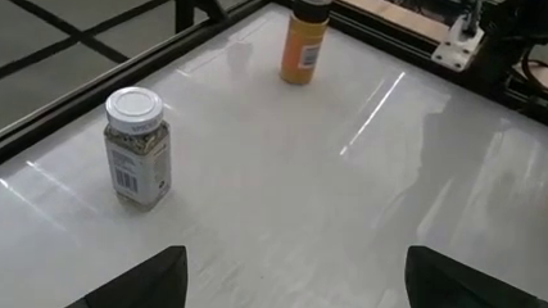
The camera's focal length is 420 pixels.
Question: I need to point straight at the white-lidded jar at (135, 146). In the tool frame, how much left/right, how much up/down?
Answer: It's 11.4 cm left and 2.2 cm down.

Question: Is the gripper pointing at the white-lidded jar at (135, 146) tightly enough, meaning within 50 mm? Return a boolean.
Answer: false

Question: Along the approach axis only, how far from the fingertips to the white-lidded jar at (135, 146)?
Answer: The white-lidded jar at (135, 146) is 23.0 cm ahead.

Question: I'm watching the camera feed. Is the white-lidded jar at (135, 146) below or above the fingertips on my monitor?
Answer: In the image, the white-lidded jar at (135, 146) is above the fingertips.

